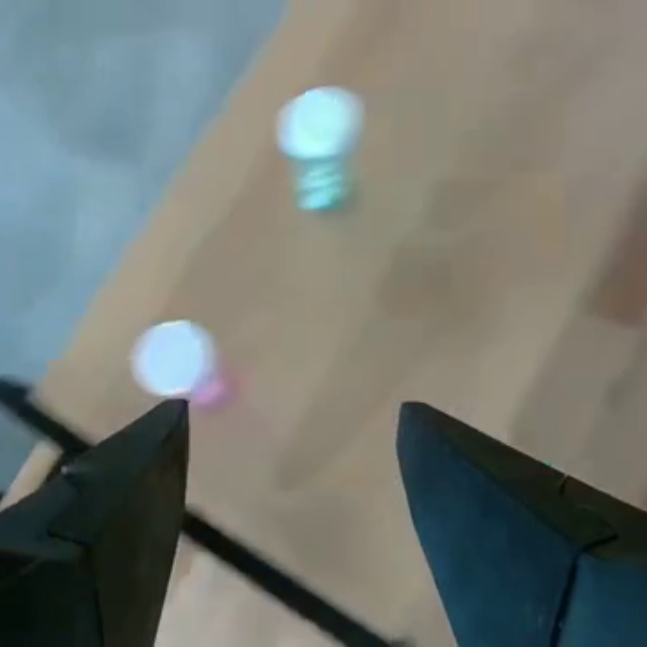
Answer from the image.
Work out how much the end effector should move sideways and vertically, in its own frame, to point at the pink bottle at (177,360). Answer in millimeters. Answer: left: 37 mm / down: 26 mm
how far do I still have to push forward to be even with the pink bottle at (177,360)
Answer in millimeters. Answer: 94 mm
